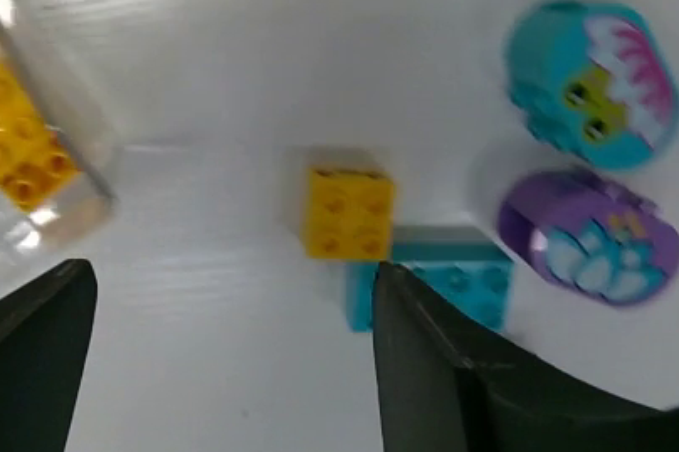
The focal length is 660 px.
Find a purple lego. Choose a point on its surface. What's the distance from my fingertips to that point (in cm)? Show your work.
Where the fingertips would meet: pixel (218, 278), depth ≈ 14.9 cm
Purple lego: pixel (590, 236), depth ≈ 24.3 cm
Ahead = object depth − fingertip depth = 24.3 − 14.9 = 9.4 cm
Right of the fingertips ≈ 13.4 cm
Down from the fingertips ≈ -0.5 cm
Straight-line distance = √(ahead² + right² + down²) = √(9.4² + 13.4² + (-0.5)²) = 16.4 cm
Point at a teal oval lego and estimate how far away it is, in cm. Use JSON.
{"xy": [590, 79], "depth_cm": 22.3}
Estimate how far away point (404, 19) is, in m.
0.243
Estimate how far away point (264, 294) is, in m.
0.277
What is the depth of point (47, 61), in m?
0.239
